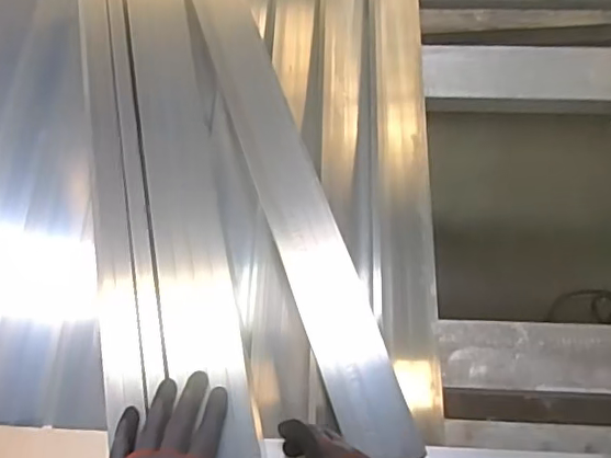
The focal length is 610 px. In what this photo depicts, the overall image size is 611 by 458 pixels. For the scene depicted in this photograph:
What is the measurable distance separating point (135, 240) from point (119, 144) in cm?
13.5

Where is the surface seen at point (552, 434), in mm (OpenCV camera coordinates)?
(292, 243, 745)

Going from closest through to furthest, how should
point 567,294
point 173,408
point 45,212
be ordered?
point 173,408 < point 45,212 < point 567,294

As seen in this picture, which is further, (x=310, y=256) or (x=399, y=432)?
(x=310, y=256)

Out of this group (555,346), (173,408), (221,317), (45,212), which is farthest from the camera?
(555,346)

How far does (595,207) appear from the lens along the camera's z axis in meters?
1.63

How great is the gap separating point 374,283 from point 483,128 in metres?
1.07

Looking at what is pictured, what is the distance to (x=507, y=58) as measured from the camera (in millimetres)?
982

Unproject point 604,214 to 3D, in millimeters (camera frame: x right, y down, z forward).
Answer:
(775, -39, 1618)

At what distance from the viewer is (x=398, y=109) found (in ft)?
2.94

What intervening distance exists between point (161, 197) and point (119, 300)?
133 millimetres

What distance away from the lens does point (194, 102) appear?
79.1cm

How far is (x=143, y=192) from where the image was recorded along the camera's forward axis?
0.73 meters

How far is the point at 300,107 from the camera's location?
0.90 m

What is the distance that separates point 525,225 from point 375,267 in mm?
1044

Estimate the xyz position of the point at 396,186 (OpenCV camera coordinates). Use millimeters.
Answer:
(122, -57, 825)

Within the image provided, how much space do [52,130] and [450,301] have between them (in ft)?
4.12

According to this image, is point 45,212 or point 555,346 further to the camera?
point 555,346

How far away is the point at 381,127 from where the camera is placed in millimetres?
852

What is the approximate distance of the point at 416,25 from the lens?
947mm

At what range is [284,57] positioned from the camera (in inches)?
36.46

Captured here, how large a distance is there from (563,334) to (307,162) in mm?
462

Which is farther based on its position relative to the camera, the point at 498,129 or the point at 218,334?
the point at 498,129
